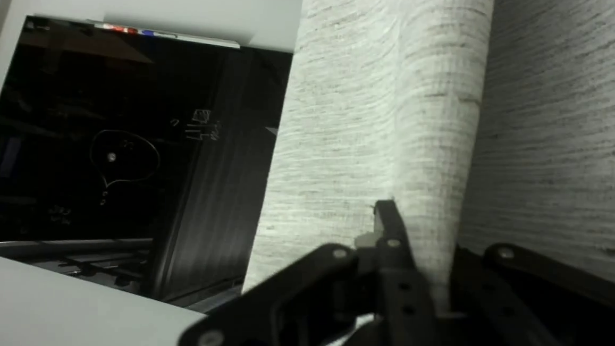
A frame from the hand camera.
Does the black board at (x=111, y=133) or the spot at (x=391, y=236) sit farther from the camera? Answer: That would be the black board at (x=111, y=133).
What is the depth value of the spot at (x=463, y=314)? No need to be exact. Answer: Approximately 4 in.
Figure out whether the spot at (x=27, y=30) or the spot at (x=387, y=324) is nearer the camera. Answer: The spot at (x=387, y=324) is the nearer one.
